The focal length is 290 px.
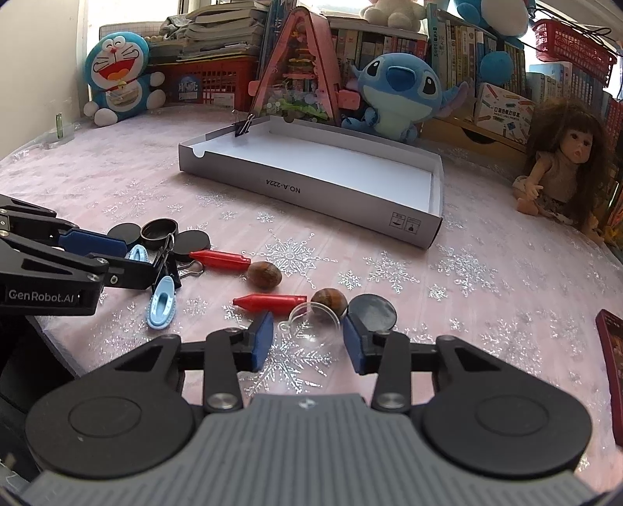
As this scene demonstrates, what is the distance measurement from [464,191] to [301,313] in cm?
34.4

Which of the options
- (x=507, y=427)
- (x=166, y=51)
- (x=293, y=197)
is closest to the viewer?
(x=507, y=427)

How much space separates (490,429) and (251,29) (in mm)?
688

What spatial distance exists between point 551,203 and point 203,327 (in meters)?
0.557

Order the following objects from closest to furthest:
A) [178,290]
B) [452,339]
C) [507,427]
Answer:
1. [507,427]
2. [452,339]
3. [178,290]

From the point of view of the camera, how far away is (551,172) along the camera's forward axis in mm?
361

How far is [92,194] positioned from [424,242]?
1.206 ft

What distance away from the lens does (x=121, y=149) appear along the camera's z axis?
1.286 ft

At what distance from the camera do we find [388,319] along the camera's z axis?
17.4cm

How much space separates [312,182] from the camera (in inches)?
10.45

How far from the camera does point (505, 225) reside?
32.0 cm

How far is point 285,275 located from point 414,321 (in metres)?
0.098

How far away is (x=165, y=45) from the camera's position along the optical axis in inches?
20.75

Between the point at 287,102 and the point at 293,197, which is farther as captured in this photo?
the point at 287,102

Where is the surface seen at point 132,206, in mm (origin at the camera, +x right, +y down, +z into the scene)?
(-184, -44, 261)

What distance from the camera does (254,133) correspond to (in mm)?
448

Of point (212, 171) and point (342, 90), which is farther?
point (342, 90)

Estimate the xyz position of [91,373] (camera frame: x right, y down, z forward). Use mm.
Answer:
(-56, 33, 55)

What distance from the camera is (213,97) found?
608 millimetres

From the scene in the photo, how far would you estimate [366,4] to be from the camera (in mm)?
525

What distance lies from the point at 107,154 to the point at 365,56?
1.784 ft

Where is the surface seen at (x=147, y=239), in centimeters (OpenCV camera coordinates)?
(-13.0, -0.7, 20.9)

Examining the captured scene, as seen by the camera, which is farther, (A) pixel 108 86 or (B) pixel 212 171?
(A) pixel 108 86
